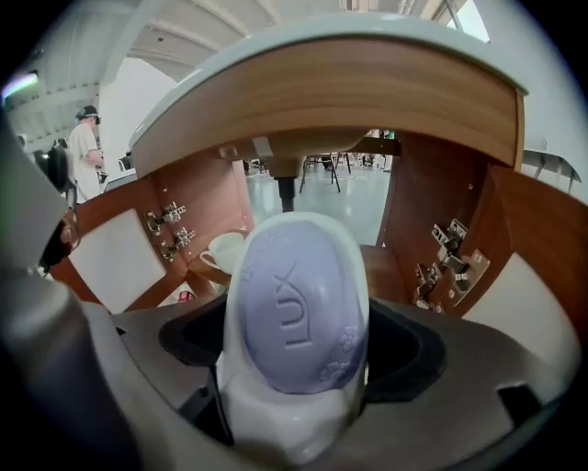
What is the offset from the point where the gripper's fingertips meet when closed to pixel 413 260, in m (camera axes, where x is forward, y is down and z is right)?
(0.123, 0.007, 0.247)

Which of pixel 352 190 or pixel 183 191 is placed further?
pixel 352 190

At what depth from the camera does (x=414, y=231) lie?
240mm

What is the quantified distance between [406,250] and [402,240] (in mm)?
35

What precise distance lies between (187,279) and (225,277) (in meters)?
0.143

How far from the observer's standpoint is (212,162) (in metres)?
0.382

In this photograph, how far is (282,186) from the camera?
29.2 cm

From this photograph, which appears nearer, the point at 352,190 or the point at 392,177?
the point at 392,177

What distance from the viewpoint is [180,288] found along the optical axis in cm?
29.6

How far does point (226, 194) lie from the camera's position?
0.463 metres

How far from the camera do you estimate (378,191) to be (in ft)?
4.852

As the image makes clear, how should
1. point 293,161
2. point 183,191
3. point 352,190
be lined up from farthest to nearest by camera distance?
point 352,190 > point 183,191 > point 293,161

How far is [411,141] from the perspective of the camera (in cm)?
23.8

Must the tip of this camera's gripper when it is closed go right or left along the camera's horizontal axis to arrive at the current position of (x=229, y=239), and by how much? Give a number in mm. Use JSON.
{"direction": "left", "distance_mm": 146}

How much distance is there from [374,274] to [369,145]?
0.350 m

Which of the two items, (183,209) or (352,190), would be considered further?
(352,190)

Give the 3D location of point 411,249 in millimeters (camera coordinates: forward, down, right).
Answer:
(247, 39, 248)

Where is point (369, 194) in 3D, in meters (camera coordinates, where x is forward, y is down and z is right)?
(1.375, -0.397, 0.803)

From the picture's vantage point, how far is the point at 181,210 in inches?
11.78

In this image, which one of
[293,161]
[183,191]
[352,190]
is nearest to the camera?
[293,161]

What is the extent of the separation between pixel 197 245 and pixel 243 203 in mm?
258

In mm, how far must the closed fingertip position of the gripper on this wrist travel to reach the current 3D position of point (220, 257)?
210

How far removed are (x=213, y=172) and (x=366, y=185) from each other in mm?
1884

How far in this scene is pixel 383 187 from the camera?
5.533 feet

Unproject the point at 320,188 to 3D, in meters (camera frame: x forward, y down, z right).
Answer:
(1.624, -0.520, 0.300)

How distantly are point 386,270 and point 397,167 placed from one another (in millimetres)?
295

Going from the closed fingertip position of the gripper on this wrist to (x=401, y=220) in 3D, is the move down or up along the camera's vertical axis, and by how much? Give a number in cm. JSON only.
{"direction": "up", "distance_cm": 8.2}
